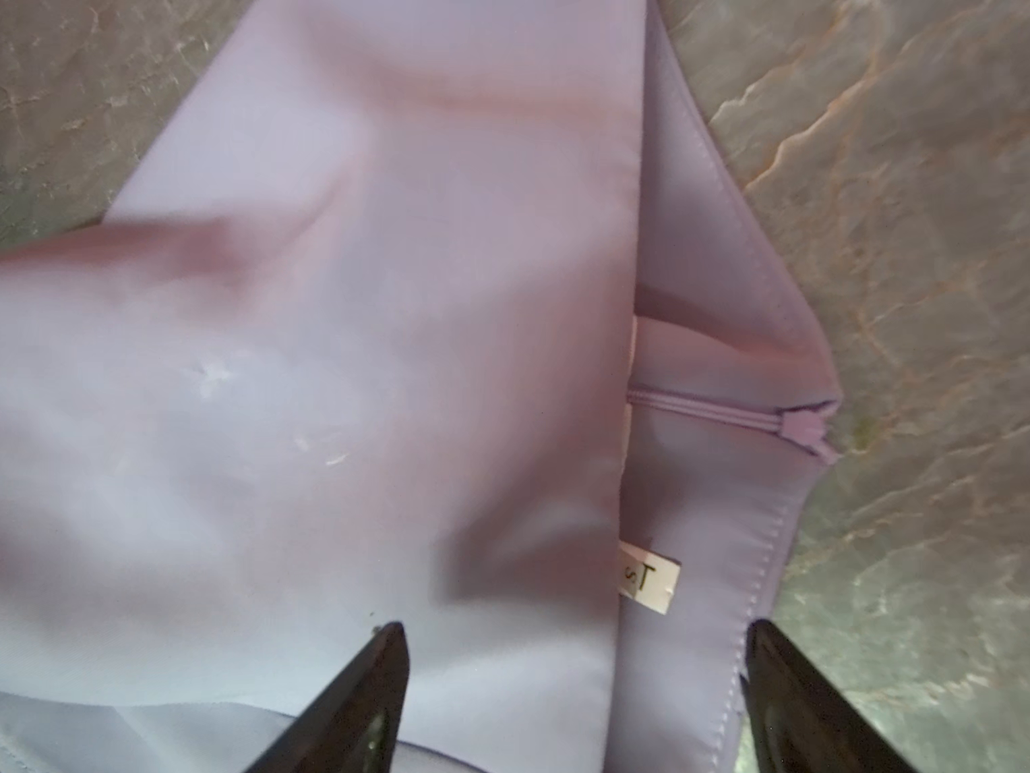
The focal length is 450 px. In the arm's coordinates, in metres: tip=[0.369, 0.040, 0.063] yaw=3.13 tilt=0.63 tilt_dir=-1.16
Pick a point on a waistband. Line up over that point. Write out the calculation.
Waistband: at (716, 632)
Spot straight below the gripper: (601, 614)
Gap right in the image ≈ 0.028 m
Gap up in the image ≈ -0.011 m
Image right, in the arm's axes = (cos(yaw), sin(yaw)) = (cos(3.13), sin(3.13)) = (-1.000, 0.012)
Image up, in the arm's axes = (-sin(yaw), cos(yaw)) = (-0.012, -1.000)
Move = gap right × image right + gap up × image up = 0.028 × (-1.000, 0.012) + (-0.011) × (-0.012, -1.000) = (-0.028, 0.011) m
New position = tip + move = (0.369, 0.040) + (-0.028, 0.011) = (0.341, 0.051) m
Distance to move = √((-0.028)² + 0.011²) = 0.030 m
Lined up before the move (within 0.02 m)? 0.030 ≥ 0.02, so no
